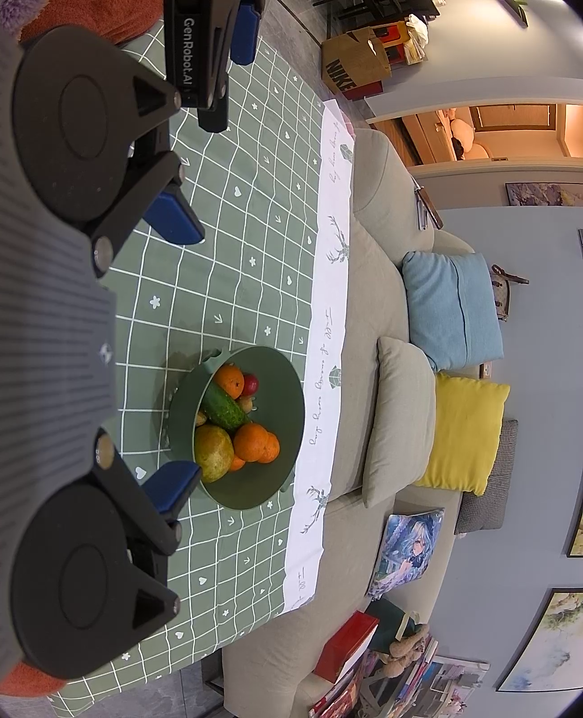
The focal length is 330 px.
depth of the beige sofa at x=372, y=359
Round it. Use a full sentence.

From the viewpoint of this photo, the beige sofa at x=372, y=359 is 0.84 m away.

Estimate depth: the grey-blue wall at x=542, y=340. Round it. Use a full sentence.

From where the picture was taken, the grey-blue wall at x=542, y=340 is about 1.16 m away.

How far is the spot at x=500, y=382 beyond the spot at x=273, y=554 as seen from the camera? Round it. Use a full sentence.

Depth-wise, the spot at x=500, y=382 exceeds the spot at x=273, y=554 by 0.72 m.

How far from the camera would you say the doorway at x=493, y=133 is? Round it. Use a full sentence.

The camera is separated from the doorway at x=493, y=133 by 3.49 m.

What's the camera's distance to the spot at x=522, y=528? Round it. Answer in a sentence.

The camera's distance to the spot at x=522, y=528 comes out to 1.07 m.

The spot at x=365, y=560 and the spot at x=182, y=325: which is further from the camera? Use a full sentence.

Comparing how far the spot at x=365, y=560 and the spot at x=182, y=325 are from the camera, the farther is the spot at x=365, y=560.

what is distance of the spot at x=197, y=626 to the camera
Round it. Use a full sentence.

Seen from the camera, the spot at x=197, y=626 lies at a depth of 0.38 m.

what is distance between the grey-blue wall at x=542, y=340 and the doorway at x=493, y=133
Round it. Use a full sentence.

A string stretched from the grey-blue wall at x=542, y=340 to the doorway at x=493, y=133 would measure 4.53 m.

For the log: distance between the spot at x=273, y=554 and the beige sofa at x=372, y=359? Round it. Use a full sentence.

distance from the spot at x=273, y=554 to the beige sofa at x=372, y=359 is roughly 0.52 m

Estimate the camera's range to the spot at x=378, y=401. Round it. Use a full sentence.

The spot at x=378, y=401 appears at a camera distance of 0.84 m.

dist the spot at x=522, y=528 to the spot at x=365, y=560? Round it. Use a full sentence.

As the crow flies, the spot at x=522, y=528 to the spot at x=365, y=560 is 0.85 m.

